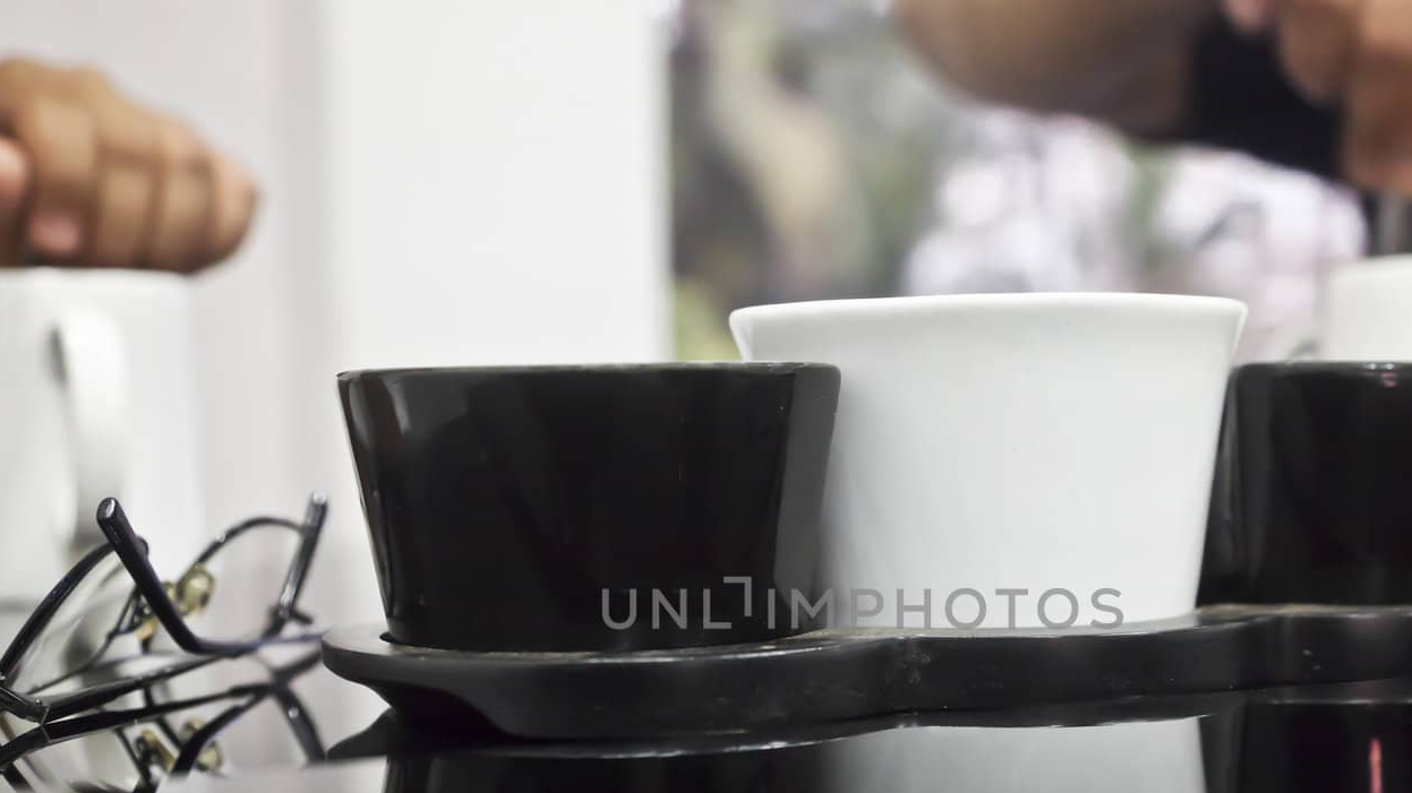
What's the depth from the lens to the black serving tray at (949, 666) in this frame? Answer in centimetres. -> 37.5 cm
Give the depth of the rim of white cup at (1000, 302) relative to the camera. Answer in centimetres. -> 36.2 cm
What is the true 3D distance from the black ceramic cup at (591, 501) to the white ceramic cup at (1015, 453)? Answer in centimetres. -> 7.4 cm
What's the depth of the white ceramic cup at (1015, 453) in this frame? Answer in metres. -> 0.368 m
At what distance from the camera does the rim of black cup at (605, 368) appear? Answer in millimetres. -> 332 mm
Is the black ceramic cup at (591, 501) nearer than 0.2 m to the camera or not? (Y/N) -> N
